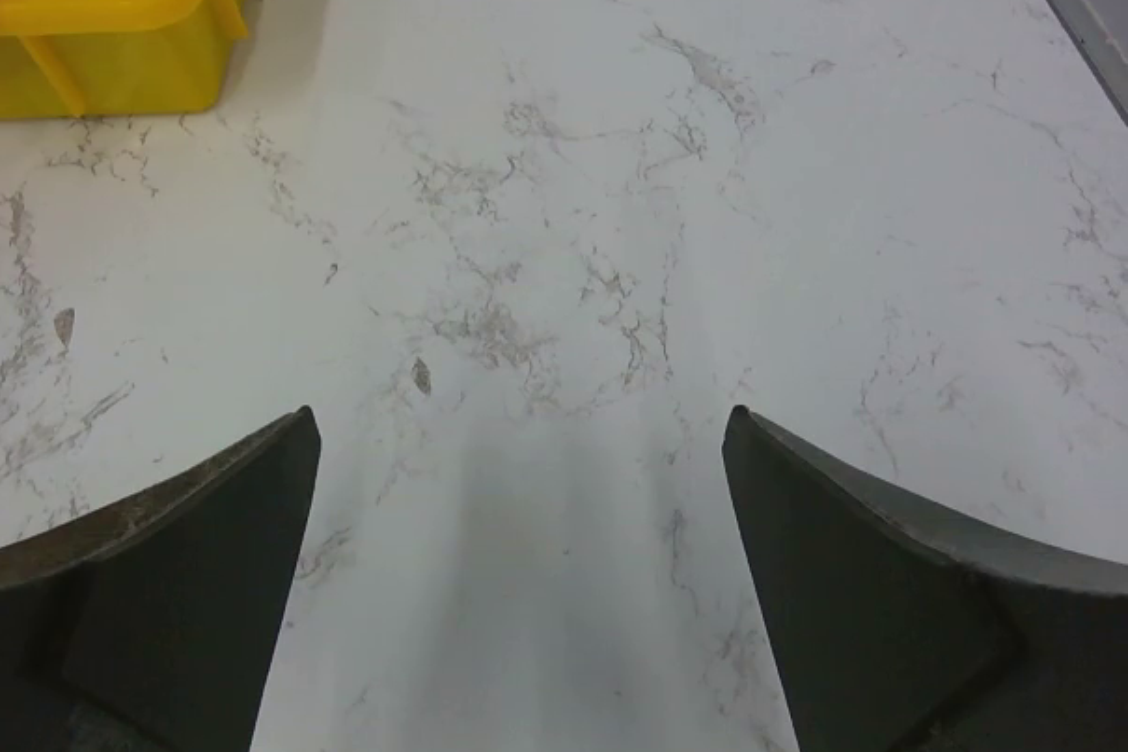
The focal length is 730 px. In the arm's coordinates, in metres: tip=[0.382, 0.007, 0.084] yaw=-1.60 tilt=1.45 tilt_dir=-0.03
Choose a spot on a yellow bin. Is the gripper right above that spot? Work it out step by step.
Yellow bin: pixel (144, 45)
Going straight down, the gripper lands at: (525, 543)
Offset right in the picture ≈ -0.139 m
Offset up in the picture ≈ 0.172 m
Picture right, in the arm's axes = (cos(yaw), sin(yaw)) = (cos(-1.60), sin(-1.60)) = (-0.029, -1.000)
Picture up, in the arm's axes = (-sin(yaw), cos(yaw)) = (1.000, -0.029)
Move = offset right × picture right + offset up × picture up = -0.139 × (-0.029, -1.000) + 0.172 × (1.000, -0.029) = (0.176, 0.134) m
Target = tip + move = (0.382, 0.007) + (0.176, 0.134) = (0.558, 0.141) m
Distance to move = √(0.176² + 0.134²) = 0.221 m
Lined up (within 0.02 m)? 0.221 ≥ 0.02, so no
